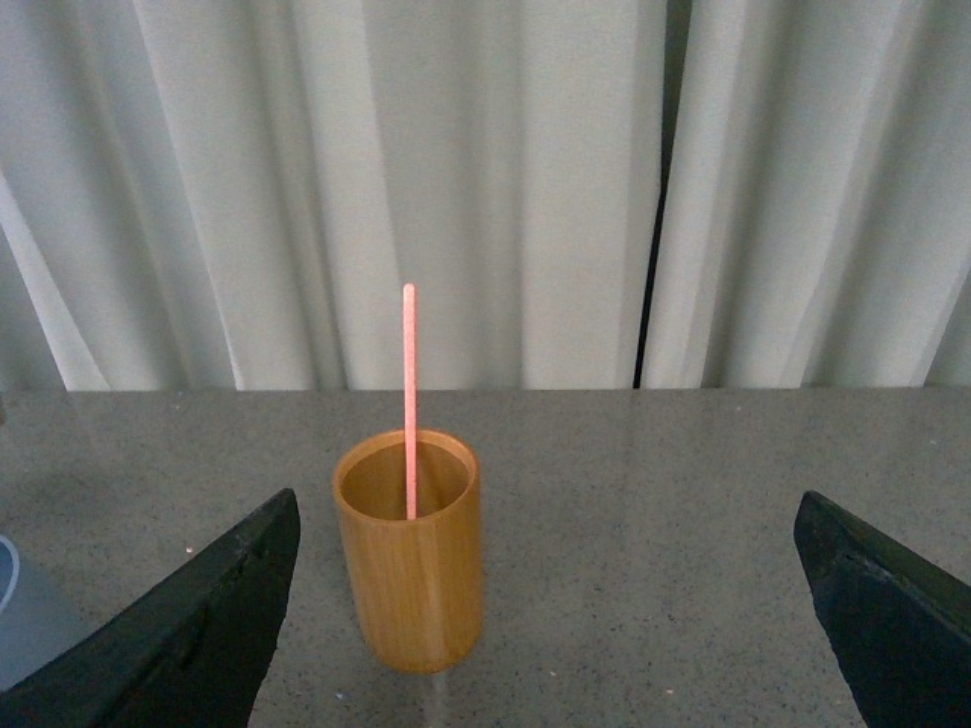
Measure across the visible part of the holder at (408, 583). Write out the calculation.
True span: about 7.5 cm
Edge pixels: (345, 553), (480, 549)
Apparent span = sqrt((480 - 345)^2 + (553 - 549)^2) = 135 px
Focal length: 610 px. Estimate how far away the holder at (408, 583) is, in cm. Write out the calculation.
Distance from the camera = focal length * true span / apparent span = 610 * 7.5 / 135 = 33.9 cm
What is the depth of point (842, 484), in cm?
51.3
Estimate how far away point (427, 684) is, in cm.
36.0
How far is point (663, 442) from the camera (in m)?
0.57
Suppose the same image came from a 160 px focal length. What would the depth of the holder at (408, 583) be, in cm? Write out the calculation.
Distance from the camera = focal length * true span / apparent span = 160 * 7.5 / 135 = 8.9 cm
